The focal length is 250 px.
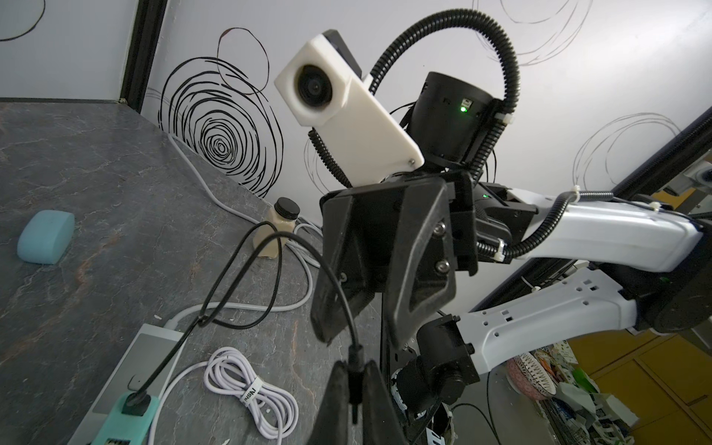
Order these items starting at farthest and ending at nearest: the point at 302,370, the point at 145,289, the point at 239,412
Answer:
the point at 302,370 > the point at 145,289 > the point at 239,412

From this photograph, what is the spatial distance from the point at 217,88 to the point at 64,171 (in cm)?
32.2

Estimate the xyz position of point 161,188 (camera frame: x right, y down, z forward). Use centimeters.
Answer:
(-33.5, -6.1, 43.4)

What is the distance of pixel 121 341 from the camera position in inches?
10.08

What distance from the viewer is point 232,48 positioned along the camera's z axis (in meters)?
0.532

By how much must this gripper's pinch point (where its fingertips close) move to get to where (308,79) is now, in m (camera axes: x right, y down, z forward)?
(-0.023, -0.120, 0.030)

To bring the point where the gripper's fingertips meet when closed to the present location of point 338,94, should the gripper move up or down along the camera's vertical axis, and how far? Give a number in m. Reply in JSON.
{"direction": "up", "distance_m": 0.113}

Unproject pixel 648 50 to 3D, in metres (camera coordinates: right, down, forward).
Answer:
(0.531, -0.296, 0.449)

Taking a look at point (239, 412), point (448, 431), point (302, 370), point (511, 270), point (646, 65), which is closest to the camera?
point (239, 412)

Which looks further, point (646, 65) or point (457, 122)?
point (646, 65)

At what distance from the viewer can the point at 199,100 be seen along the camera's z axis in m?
0.579

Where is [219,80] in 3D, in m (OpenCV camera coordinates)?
(-0.301, -0.304, 0.558)

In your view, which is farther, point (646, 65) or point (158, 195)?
point (646, 65)

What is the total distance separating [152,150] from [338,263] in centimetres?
55.2

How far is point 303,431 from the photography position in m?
0.299

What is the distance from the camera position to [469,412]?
1.604ft

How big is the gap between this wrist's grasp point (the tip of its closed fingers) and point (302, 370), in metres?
0.301

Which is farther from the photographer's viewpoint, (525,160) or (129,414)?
(525,160)

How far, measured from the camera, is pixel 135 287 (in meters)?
0.298

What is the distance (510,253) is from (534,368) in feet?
2.134

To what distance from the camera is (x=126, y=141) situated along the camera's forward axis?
465mm

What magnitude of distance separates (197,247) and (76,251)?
12.9cm

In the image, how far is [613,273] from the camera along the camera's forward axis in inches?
12.60

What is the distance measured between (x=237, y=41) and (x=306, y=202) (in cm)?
35.4

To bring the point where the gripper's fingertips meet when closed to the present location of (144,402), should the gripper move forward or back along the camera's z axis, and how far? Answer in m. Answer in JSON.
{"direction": "forward", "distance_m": 0.072}

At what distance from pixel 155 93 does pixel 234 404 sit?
25.92 inches

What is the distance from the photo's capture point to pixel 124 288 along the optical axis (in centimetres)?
29.2
